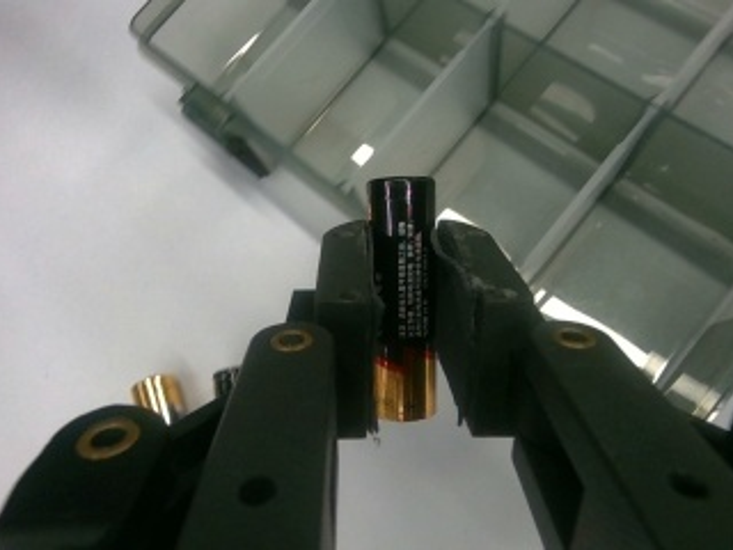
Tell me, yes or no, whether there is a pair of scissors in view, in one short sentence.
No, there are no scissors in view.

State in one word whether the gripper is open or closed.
Closed

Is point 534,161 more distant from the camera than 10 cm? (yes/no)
yes

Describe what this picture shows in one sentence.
A dark gripper holds a black and gold battery above a white surface, next to a clear plastic box divided into compartments, with more battery-like cylinders lying at the lower left.

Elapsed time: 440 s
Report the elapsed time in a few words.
440 seconds

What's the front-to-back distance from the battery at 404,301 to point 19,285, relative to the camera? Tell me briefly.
Point 19,285 is farther by 9.6 cm.

